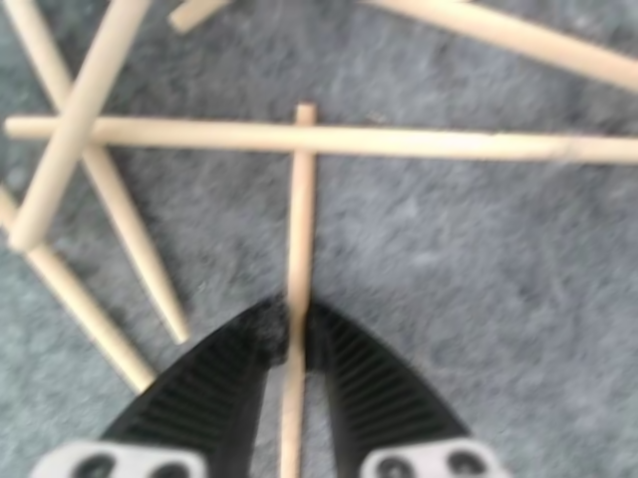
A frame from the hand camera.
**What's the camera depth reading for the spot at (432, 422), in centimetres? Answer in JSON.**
{"answer_cm": 8.6}

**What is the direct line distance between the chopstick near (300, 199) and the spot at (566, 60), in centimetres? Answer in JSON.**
{"answer_cm": 7.0}

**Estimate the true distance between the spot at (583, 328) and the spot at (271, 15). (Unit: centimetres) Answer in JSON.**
{"answer_cm": 11.7}

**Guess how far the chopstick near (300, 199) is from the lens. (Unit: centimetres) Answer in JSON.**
{"answer_cm": 11.4}

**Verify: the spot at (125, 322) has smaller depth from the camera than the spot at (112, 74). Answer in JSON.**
{"answer": false}

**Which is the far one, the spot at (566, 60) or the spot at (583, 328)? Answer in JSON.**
{"answer": "spot at (583, 328)"}

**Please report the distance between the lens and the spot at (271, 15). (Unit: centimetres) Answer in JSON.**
{"answer_cm": 10.2}

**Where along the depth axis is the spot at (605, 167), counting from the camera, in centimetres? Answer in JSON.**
{"answer_cm": 11.4}

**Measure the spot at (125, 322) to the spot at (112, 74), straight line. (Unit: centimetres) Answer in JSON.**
{"answer_cm": 6.6}

